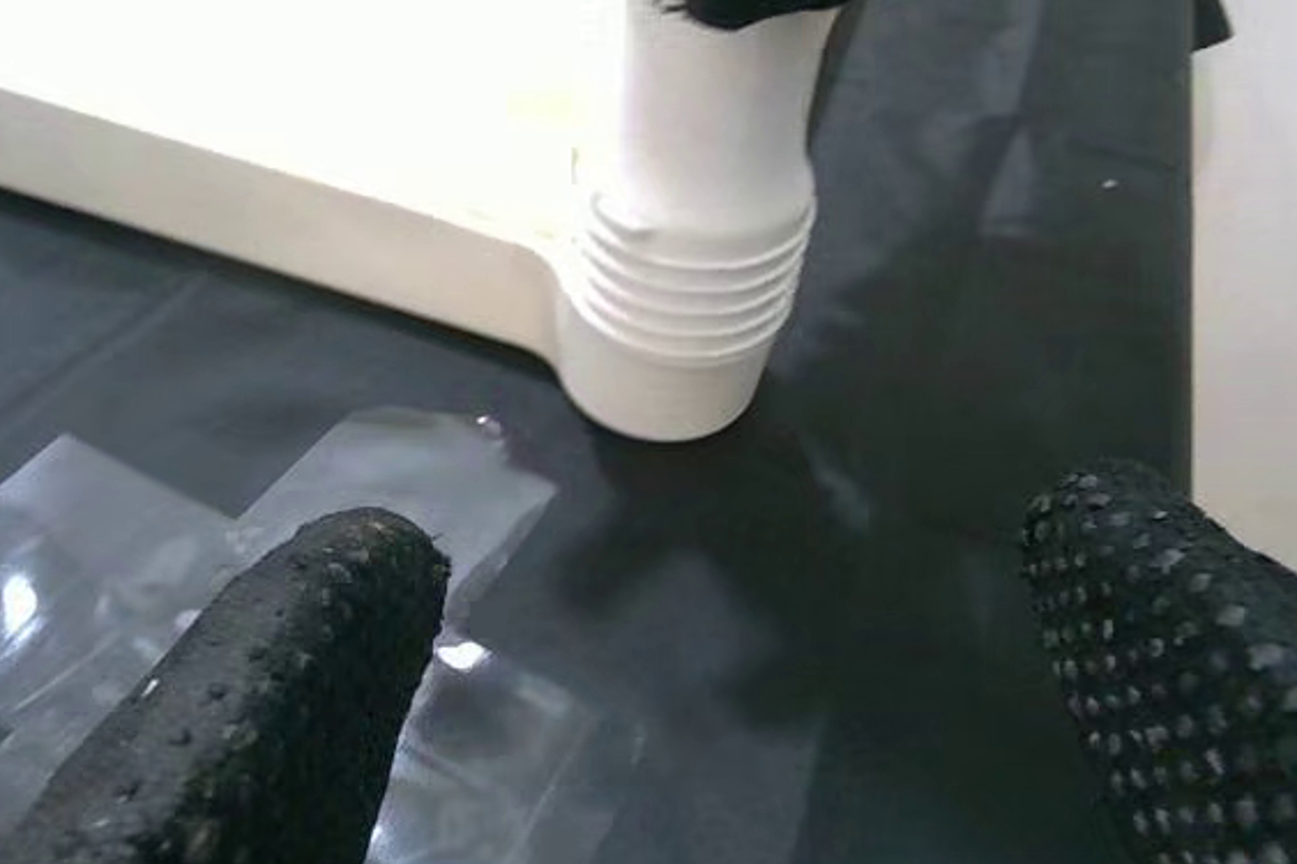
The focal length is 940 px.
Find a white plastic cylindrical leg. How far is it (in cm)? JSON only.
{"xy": [678, 275], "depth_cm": 19.7}
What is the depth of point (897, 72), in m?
0.385
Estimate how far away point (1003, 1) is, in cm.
45.0
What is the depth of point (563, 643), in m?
0.191
